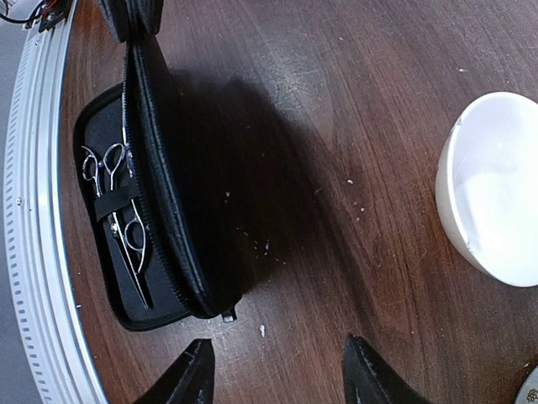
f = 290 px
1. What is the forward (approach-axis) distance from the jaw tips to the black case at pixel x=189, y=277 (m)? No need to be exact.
0.02 metres
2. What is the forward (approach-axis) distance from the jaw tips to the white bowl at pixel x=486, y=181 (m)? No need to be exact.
0.10 metres
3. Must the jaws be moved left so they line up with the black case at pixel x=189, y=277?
yes
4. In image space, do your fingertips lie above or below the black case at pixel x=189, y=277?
below
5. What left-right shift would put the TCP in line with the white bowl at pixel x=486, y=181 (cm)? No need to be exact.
right 16 centimetres
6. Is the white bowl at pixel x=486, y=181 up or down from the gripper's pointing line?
up
